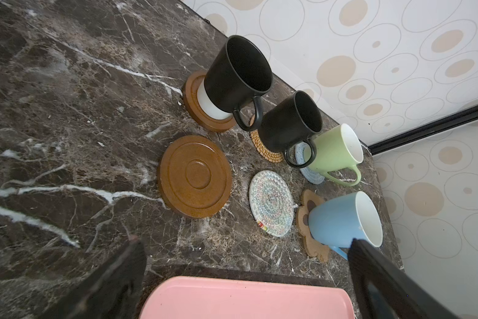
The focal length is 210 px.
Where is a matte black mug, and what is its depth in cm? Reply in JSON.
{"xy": [290, 124], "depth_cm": 35.8}
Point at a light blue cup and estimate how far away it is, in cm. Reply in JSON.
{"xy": [345, 218], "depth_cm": 33.8}
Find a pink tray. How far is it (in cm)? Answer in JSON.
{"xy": [187, 297], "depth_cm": 23.0}
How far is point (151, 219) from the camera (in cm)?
24.0
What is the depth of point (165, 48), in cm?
34.8
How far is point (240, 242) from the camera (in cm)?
30.1
